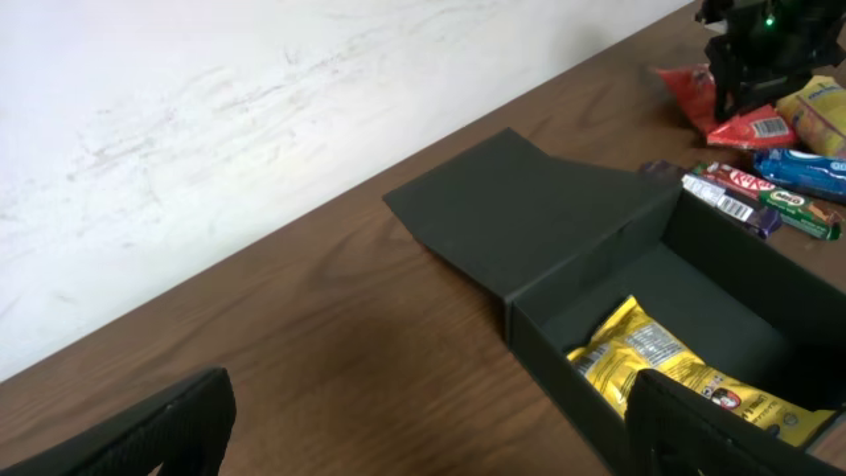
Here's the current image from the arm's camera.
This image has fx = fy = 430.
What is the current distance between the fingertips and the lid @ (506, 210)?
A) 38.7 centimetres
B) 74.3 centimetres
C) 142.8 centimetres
A)
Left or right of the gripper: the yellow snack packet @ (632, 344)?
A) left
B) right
B)
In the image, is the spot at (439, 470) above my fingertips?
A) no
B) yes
A)
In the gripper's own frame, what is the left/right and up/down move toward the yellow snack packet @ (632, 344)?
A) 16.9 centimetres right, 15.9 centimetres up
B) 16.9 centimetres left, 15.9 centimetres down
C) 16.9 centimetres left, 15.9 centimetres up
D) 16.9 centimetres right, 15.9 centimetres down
D)
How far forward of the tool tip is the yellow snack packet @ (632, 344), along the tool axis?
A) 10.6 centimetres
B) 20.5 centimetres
B)
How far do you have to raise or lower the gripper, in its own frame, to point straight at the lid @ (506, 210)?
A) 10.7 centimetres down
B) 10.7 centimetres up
A)
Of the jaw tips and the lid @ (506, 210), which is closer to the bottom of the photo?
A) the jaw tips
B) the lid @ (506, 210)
A)
